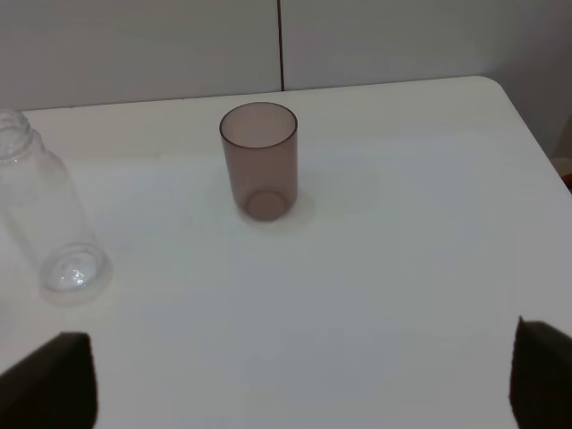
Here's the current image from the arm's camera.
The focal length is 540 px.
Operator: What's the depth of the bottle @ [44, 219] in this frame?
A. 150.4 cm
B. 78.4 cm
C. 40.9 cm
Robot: C
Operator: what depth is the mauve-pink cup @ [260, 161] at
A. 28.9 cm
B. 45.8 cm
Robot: B
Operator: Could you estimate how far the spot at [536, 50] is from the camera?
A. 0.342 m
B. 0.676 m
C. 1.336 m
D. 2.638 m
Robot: B
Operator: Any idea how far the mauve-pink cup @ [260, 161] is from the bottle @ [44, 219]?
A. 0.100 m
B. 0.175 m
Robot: B
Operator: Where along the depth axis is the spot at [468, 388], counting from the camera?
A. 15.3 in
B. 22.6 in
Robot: A
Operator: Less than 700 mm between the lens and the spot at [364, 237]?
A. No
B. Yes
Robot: B
